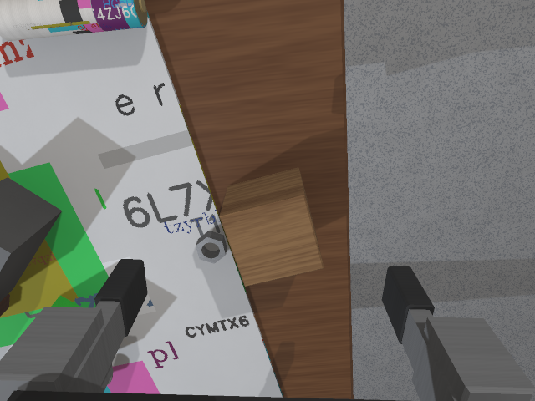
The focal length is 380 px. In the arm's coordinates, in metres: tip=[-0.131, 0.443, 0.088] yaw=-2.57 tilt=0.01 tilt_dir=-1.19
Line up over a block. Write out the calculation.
Block: at (271, 227)
Where the gripper would land: (266, 234)
Offset right in the picture: about 0.002 m
Offset up in the picture: about 0.003 m
Picture right, in the arm's axes = (cos(yaw), sin(yaw)) = (cos(-2.57), sin(-2.57)) = (-0.841, -0.541)
Picture up, in the arm's axes = (-sin(yaw), cos(yaw)) = (0.541, -0.841)
Move = offset right * picture right + offset up * picture up = 0.002 * (-0.841, -0.541) + 0.003 * (0.541, -0.841) = (0.000, -0.004) m
Goal = tip + move = (-0.131, 0.443) + (0.000, -0.004) = (-0.131, 0.439) m
Length of the move = sqrt(0.000^2 + (-0.004)^2) = 0.004 m
Lined up to begin with (within 0.02 m)? 0.004 < 0.02, so yes
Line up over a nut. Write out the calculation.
Nut: at (211, 254)
Where the gripper would land: (266, 234)
Offset right in the picture: about -0.032 m
Offset up in the picture: about -0.034 m
Picture right, in the arm's axes = (cos(yaw), sin(yaw)) = (cos(-2.57), sin(-2.57)) = (-0.841, -0.541)
Picture up, in the arm's axes = (-sin(yaw), cos(yaw)) = (0.541, -0.841)
Move = offset right * picture right + offset up * picture up = -0.032 * (-0.841, -0.541) + (-0.034) * (0.541, -0.841) = (0.009, 0.046) m
Goal = tip + move = (-0.131, 0.443) + (0.009, 0.046) = (-0.122, 0.489) m
Length of the move = sqrt(0.009^2 + 0.046^2) = 0.047 m
Lined up to begin with (within 0.02 m)? 0.047 >= 0.02, so no
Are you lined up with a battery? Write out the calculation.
Battery: at (68, 17)
Where the gripper would land: (266, 234)
Offset right in the picture: about -0.089 m
Offset up in the picture: about 0.093 m
Picture right, in the arm's axes = (cos(yaw), sin(yaw)) = (cos(-2.57), sin(-2.57)) = (-0.841, -0.541)
Picture up, in the arm's axes = (-sin(yaw), cos(yaw)) = (0.541, -0.841)
Move = offset right * picture right + offset up * picture up = -0.089 * (-0.841, -0.541) + 0.093 * (0.541, -0.841) = (0.125, -0.030) m
Goal = tip + move = (-0.131, 0.443) + (0.125, -0.030) = (-0.006, 0.413) m
Length of the move = sqrt(0.125^2 + (-0.030)^2) = 0.129 m
Lined up (within 0.02 m)? 0.129 >= 0.02, so no
